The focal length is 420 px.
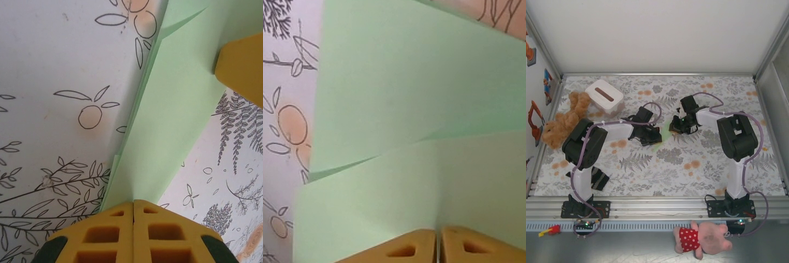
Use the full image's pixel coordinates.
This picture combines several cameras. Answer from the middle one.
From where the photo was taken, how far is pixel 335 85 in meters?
0.10

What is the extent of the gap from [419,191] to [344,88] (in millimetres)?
28

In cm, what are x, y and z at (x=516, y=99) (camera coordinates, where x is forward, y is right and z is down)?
(7.0, 2.1, -0.5)

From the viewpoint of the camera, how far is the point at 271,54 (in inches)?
4.40

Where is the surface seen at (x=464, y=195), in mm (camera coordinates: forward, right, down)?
(85, 14, 13)

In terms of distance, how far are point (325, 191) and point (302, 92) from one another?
2.7 centimetres

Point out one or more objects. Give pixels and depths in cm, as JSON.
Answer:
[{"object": "paper plane", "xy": [448, 107], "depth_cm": 8.0}]

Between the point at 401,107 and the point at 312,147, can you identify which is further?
the point at 312,147

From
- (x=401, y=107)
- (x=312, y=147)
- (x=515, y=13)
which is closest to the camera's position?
(x=515, y=13)

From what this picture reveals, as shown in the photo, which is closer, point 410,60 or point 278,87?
point 410,60

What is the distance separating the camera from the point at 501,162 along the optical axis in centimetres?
7.6

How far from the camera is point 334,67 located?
9.7 cm

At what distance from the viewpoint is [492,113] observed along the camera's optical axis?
7.4 cm

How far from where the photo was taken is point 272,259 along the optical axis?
0.15 metres

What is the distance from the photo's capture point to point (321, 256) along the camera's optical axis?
0.425 ft

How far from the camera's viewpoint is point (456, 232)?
3.47 inches

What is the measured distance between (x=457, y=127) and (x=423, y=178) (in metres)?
0.02

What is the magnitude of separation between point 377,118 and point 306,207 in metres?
0.05
